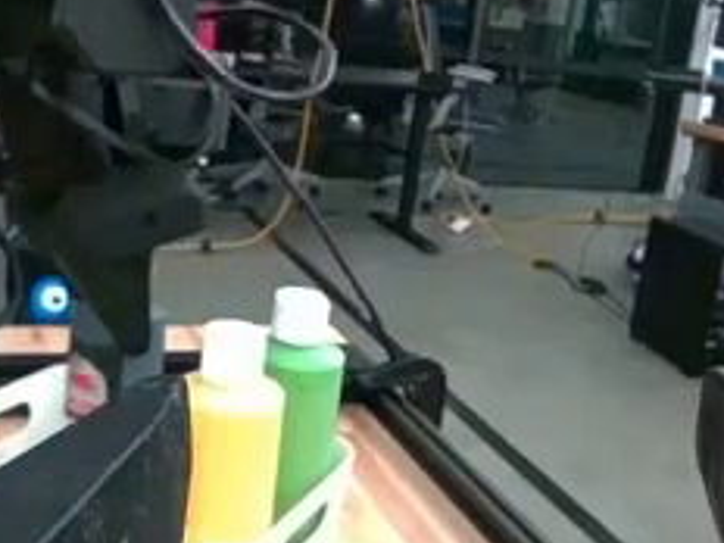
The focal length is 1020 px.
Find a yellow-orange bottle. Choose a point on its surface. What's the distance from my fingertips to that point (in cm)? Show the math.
Where the fingertips would meet: at (473, 436), depth ~ 10.9 cm
Yellow-orange bottle: at (235, 397), depth ~ 43.6 cm
Ahead = object depth - fingertip depth = 43.6 - 10.9 = 32.7 cm
Right of the fingertips ~ -7.0 cm
Down from the fingertips ~ 3.9 cm
Distance = sqrt(ahead**2 + right**2 + down**2) = sqrt(32.7**2 + (-7.0)**2 + 3.9**2) = 33.7 cm
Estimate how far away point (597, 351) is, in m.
3.86
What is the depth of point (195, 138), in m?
0.45
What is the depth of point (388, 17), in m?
5.02
